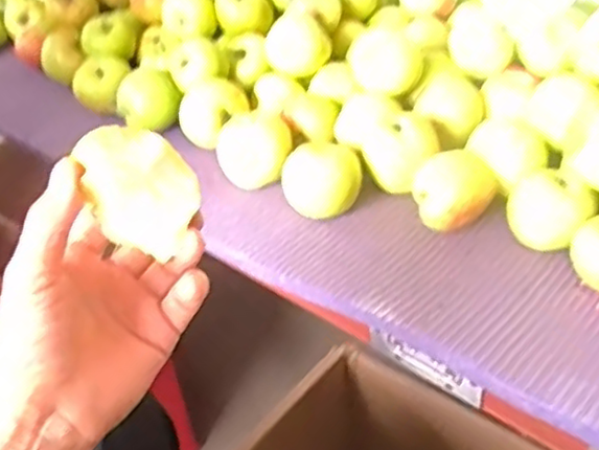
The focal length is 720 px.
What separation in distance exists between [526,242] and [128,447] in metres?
0.336

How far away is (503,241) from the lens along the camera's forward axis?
0.580 metres

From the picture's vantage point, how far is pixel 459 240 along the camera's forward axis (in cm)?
58.7

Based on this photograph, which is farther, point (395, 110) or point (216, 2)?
point (216, 2)

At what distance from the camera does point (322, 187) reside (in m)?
0.596

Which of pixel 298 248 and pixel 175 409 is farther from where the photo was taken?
pixel 175 409

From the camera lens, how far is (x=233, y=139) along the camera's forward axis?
64.9 centimetres

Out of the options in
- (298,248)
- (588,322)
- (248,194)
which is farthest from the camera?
(248,194)

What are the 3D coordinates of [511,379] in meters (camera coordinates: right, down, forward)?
(0.138, 0.100, 0.467)

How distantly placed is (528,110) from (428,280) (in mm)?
195

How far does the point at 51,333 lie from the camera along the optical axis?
0.308 m

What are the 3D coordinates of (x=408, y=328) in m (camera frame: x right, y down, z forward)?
(0.076, 0.072, 0.504)

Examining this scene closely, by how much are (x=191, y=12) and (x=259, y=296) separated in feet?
1.261

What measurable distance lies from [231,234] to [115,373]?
0.963 ft

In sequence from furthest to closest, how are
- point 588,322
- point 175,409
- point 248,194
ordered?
point 175,409, point 248,194, point 588,322

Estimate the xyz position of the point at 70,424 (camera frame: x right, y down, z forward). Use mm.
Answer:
(-98, 85, 307)

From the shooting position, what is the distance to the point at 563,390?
18.07 inches

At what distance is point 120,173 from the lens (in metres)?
0.328

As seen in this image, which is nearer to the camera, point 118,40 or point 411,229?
point 411,229

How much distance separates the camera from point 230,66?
75.3cm

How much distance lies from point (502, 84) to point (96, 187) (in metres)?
0.465

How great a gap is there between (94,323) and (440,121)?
414 millimetres

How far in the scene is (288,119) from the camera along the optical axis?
0.675 metres
